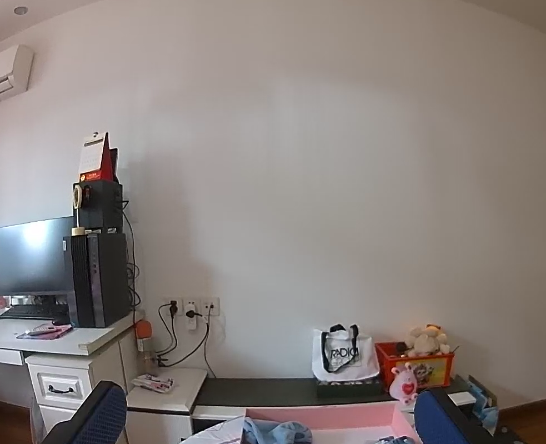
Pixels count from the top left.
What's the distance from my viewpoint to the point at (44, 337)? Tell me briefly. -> The depth of the point at (44, 337) is 1.08 meters.
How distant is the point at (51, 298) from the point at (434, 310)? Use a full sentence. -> The distance from the point at (434, 310) to the point at (51, 298) is 1.98 meters.
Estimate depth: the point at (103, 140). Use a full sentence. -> Measured from the camera, the point at (103, 140) is 1.38 meters away.
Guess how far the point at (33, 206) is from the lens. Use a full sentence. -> Relative to the camera, the point at (33, 206) sits at a depth of 1.64 meters.
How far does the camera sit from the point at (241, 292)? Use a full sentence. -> From the look of it, the point at (241, 292) is 1.57 meters from the camera.
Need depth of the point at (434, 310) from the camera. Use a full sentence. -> The distance between the lens and the point at (434, 310) is 1.56 meters.
